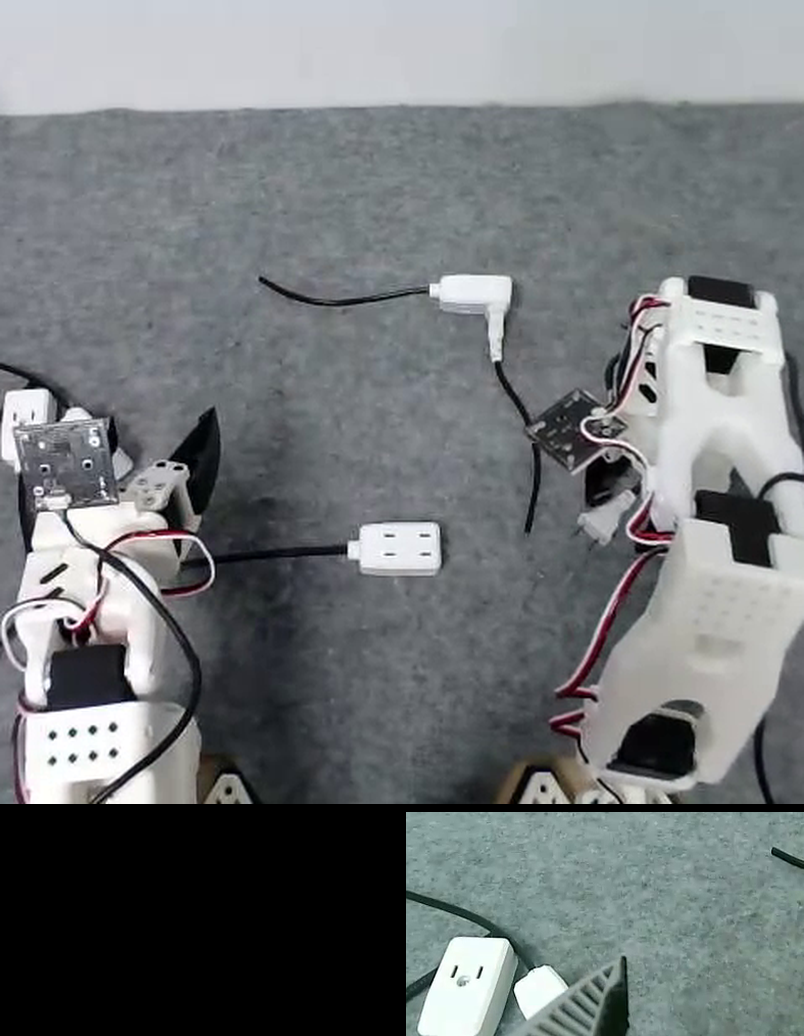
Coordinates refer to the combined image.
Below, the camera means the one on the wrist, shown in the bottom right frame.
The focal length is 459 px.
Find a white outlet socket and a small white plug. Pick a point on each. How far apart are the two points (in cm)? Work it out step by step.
White outlet socket: pixel (468, 988), depth ≈ 21.0 cm
Small white plug: pixel (539, 988), depth ≈ 19.9 cm
Gap in the image plane ≈ 3.5 cm
Depth gap = 21.0 − 19.9 = 1.1 cm
Total distance = √(gap in the image plane² + depth gap²) = √(3.5² + 1.1²) = 3.7 cm
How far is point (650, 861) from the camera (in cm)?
29.6
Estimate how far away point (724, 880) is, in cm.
28.4
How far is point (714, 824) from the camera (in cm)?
32.2
